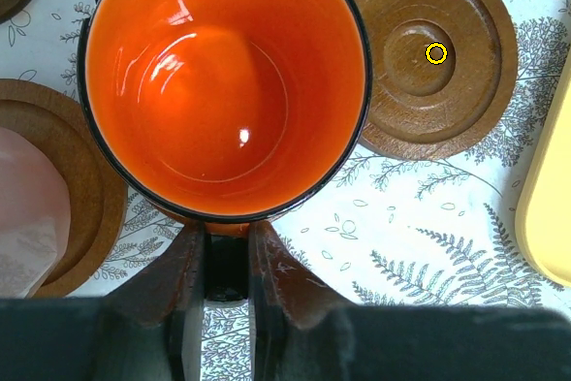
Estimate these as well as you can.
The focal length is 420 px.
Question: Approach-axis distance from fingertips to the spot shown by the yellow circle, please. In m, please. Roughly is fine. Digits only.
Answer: 0.11

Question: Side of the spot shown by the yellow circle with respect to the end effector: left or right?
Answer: right

